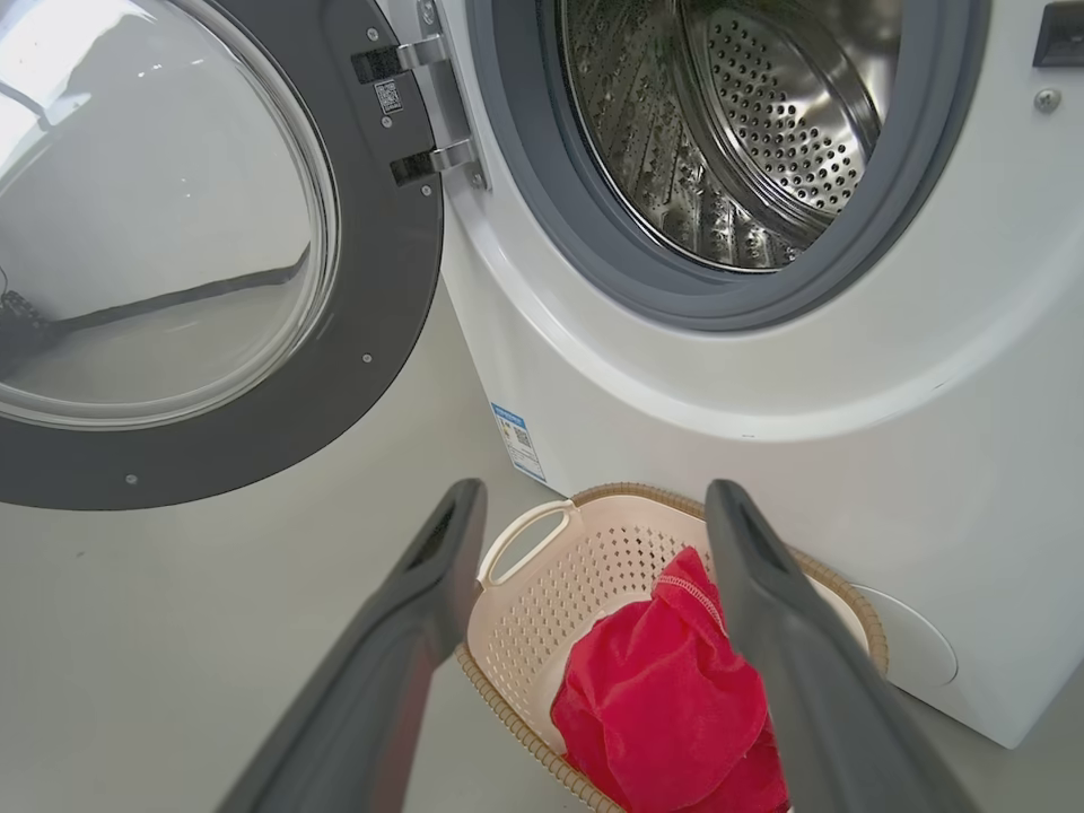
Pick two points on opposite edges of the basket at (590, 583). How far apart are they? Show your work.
Physical size ~ 23.5 cm
Edges: (527, 747), (630, 483)
Size in pixels = sqrt((630 - 527)**2 + (747 - 483)**2) = 283 px
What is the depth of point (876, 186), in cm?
27.1
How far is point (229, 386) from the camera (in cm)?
44.7
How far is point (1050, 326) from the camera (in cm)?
23.7
